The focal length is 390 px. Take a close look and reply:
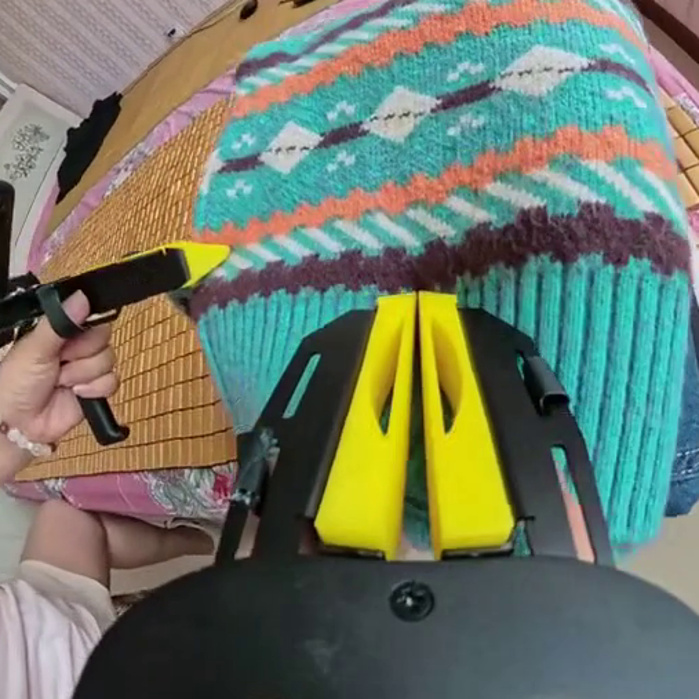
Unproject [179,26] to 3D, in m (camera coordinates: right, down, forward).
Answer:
(-0.952, -1.577, 1.458)

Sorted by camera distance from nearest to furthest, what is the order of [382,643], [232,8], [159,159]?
1. [382,643]
2. [159,159]
3. [232,8]

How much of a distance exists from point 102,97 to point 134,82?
268 mm

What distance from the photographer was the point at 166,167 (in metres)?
0.91

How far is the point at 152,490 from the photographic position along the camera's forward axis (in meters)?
0.60

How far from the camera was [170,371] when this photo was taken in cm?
62.7

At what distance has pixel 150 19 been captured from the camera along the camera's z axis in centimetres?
139.6

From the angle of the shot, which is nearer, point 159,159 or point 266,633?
point 266,633

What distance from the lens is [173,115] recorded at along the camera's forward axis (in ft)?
3.44

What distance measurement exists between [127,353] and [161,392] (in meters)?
0.17

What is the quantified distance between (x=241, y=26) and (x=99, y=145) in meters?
0.96

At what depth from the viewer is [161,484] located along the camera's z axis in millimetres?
583

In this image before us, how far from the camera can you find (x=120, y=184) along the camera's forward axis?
1094 millimetres

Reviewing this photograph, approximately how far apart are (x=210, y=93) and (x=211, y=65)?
0.23 metres

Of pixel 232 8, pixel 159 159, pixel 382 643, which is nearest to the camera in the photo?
pixel 382 643

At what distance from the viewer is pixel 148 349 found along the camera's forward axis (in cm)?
68.7

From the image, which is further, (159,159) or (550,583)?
(159,159)

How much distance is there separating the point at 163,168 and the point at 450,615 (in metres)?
1.14

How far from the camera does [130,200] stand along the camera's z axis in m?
0.98

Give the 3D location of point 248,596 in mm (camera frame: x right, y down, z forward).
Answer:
(-16, 36, 51)

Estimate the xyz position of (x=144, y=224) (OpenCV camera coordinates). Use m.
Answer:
(-0.519, -0.290, 0.867)

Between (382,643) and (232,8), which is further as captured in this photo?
(232,8)
